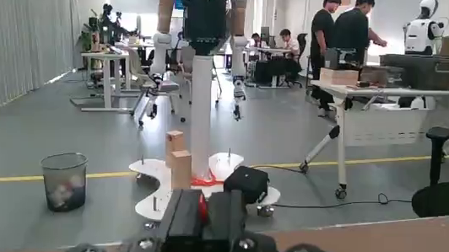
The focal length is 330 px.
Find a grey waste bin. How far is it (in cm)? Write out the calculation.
Location: (65, 170)
Endpoints: (62, 154), (71, 209)
Size in the image = sqrt((71 - 62)^2 + (209 - 154)^2) = 56 px
Physical size: about 34.1 cm
Depth = focal length * physical size / size in the image = 330 * 34.1 / 56 = 200.9 cm
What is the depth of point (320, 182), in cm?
244.5
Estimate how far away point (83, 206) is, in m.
1.95
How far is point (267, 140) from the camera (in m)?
3.39
